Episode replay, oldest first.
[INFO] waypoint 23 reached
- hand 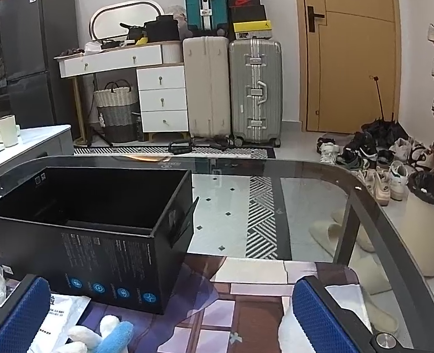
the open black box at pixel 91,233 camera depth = 0.19m
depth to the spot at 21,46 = 1.86m
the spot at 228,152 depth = 1.94m
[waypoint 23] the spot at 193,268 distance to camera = 0.26m
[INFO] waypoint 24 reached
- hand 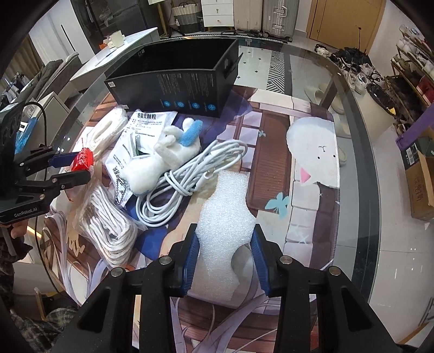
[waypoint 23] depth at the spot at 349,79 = 2.21m
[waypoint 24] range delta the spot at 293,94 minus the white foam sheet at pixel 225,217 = 0.70m
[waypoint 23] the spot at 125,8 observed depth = 2.08m
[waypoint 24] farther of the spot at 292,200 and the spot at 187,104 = The spot at 187,104
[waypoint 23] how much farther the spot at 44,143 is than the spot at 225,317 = 0.90m
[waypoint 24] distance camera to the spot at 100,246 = 0.13m
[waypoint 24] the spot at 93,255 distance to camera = 0.15m
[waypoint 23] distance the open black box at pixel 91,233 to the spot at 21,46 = 2.50m
